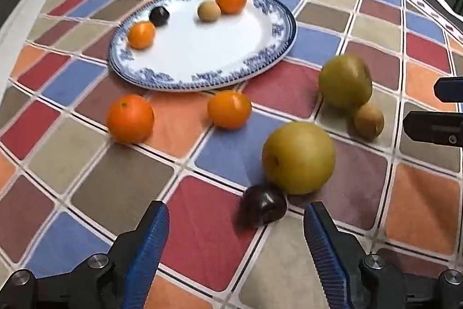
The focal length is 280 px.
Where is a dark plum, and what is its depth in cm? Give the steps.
Pixel: (264, 205)
Opposite edges: (239, 205), (287, 205)
Apparent span = 287 - 239 = 48 px
Physical span ~ 3.0 cm
Depth = focal length * physical span / apparent span = 280 * 3.0 / 48 = 17.5 cm
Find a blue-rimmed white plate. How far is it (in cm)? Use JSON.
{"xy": [203, 57], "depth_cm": 28.5}
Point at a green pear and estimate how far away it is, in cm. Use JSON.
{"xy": [345, 81], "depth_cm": 20.9}
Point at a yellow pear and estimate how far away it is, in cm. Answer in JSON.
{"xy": [298, 158], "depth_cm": 16.5}
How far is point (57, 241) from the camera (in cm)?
17.4
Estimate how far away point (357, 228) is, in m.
0.175
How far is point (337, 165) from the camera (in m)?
0.206
